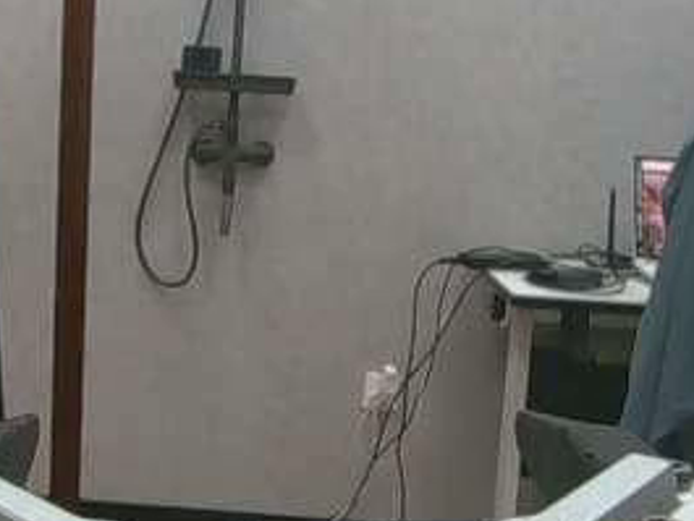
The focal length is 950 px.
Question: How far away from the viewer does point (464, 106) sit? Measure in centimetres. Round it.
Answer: Looks like 217 cm.

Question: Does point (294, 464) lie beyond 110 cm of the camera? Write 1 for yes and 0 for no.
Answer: 1

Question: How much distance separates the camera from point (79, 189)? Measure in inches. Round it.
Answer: Depth: 55 in.

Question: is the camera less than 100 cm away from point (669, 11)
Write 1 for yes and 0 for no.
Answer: 0

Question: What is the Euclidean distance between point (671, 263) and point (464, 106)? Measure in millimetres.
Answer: Around 764 mm.

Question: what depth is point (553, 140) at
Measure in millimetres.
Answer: It's 2205 mm away.

